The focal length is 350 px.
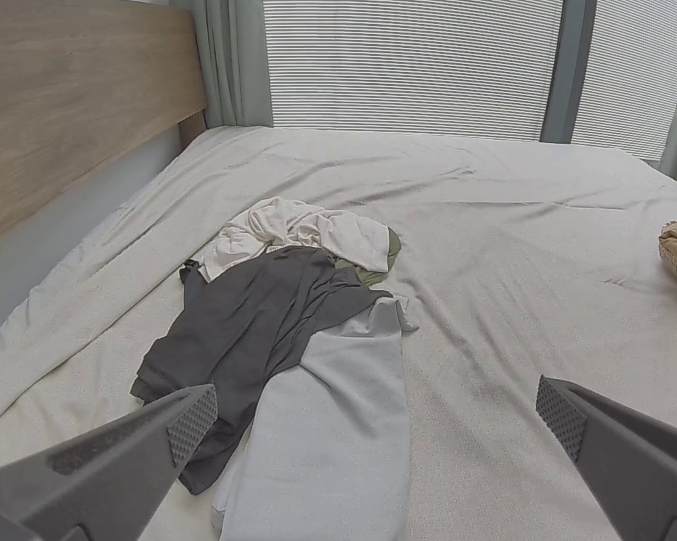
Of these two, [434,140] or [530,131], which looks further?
[530,131]

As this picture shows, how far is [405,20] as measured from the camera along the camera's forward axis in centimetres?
116.5

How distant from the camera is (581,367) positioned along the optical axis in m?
0.398

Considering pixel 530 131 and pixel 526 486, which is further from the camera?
pixel 530 131

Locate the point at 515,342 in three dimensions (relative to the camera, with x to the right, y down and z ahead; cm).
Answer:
(24.4, 10.7, 44.4)

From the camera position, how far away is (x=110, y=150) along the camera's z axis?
71.8 cm

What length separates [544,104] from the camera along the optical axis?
4.441 feet

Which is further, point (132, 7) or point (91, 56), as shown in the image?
point (132, 7)

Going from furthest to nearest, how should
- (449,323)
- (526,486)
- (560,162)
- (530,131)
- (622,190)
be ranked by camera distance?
(530,131) → (560,162) → (622,190) → (449,323) → (526,486)

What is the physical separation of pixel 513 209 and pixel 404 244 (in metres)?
0.318

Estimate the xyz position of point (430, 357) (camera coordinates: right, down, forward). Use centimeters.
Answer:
(11.7, 11.5, 43.7)

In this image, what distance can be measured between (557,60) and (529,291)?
1.401 metres

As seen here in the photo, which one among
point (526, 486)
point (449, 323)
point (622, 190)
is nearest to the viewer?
point (526, 486)

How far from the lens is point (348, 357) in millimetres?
403

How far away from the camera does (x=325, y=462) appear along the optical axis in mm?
301

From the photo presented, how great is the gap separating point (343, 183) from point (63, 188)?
0.632m

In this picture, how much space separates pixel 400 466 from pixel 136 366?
1.067 feet

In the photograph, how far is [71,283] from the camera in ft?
1.681

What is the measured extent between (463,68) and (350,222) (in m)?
1.146

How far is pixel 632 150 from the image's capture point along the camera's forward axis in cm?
134.1

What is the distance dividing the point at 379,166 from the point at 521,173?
1.501ft

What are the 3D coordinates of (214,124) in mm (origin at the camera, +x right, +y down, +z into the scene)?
(-522, -587, 1300)

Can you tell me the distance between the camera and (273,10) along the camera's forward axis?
3.751 ft
